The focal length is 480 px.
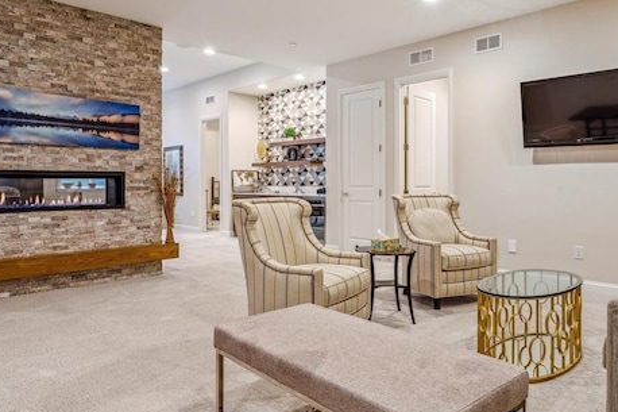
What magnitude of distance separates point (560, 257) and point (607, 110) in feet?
4.79

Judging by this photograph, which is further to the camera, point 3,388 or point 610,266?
point 610,266

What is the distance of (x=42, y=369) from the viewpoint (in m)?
2.81

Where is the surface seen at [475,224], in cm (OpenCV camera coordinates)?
(187, 21, 522)

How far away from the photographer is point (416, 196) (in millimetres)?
4336

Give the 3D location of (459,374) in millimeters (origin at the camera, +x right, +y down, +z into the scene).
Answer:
(458, 511, 1431)

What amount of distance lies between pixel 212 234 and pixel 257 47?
429 centimetres

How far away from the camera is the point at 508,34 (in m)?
4.83

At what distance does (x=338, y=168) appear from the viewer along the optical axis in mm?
6869

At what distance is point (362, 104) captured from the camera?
6476 mm

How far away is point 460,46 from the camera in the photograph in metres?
5.25

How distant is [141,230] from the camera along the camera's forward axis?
546 centimetres

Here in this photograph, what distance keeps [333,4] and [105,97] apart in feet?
8.38

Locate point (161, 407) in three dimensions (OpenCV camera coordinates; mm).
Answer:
(-670, 920, 2290)

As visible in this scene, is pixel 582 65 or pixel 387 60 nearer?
pixel 582 65

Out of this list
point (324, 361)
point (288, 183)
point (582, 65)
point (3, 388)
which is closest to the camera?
point (324, 361)

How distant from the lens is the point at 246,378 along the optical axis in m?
2.55

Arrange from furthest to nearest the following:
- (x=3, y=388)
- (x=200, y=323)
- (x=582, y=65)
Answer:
1. (x=582, y=65)
2. (x=200, y=323)
3. (x=3, y=388)

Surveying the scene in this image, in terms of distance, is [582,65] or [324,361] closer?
[324,361]

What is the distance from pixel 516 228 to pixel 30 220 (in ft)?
15.7

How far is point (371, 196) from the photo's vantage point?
644 centimetres

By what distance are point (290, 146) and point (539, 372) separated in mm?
6566

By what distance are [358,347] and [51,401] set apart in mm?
1613
